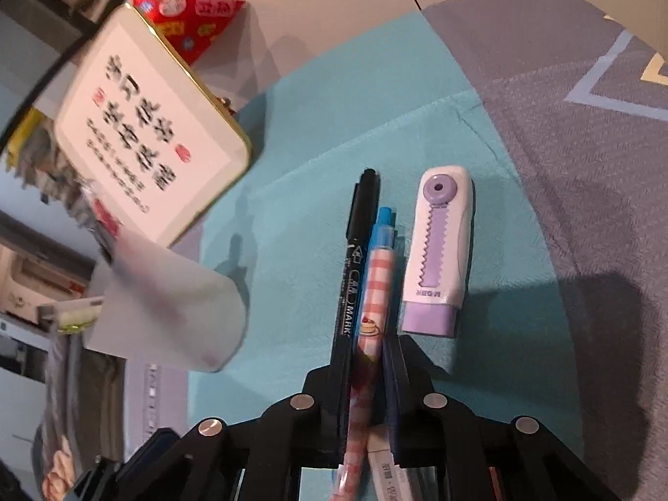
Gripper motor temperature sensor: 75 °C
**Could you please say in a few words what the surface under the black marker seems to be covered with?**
Woven fabric

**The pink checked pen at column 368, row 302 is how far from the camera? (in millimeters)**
128 millimetres

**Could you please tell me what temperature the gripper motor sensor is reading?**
75 °C

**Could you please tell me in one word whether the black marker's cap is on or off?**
On

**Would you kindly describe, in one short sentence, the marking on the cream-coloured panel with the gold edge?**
It has dark East Asian characters and small red marks on it.

